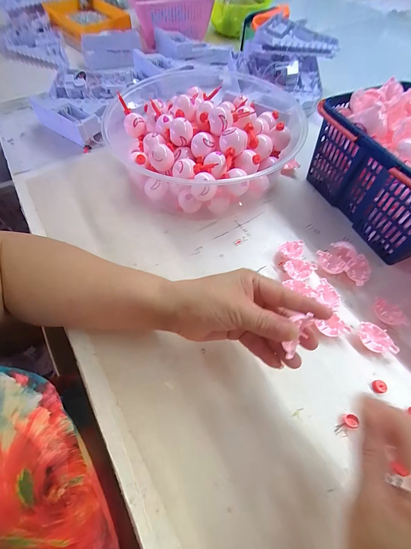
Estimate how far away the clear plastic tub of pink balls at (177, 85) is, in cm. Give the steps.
Endpoints: (102, 136), (307, 136)
Real size ~ 33.4 cm
Size in the image = 307 - 102 = 205 px
Focal length ~ 250 px
Distance from the camera = focal length * real size / size in the image = 250 * 33.4 / 205 = 40.7 cm
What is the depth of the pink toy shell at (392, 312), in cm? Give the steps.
Endpoints: (373, 307), (407, 323)
Real size ~ 4.3 cm
Size in the image = sqrt((407 - 373)**2 + (323 - 307)**2) = 38 px
Distance from the camera = focal length * real size / size in the image = 250 * 4.3 / 38 = 28.3 cm
